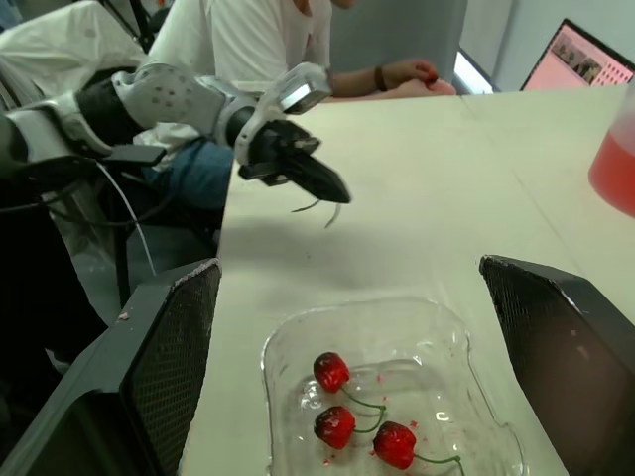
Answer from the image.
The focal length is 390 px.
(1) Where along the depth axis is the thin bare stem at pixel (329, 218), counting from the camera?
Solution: 481 mm
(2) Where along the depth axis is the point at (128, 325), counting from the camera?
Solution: 64 mm
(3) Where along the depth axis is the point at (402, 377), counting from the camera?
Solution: 331 mm
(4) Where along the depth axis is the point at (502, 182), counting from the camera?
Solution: 513 mm
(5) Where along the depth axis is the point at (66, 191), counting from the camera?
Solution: 393 mm
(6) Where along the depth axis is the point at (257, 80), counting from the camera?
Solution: 843 mm
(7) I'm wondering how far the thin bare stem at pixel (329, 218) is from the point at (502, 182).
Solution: 236 mm
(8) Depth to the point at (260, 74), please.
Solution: 837 mm
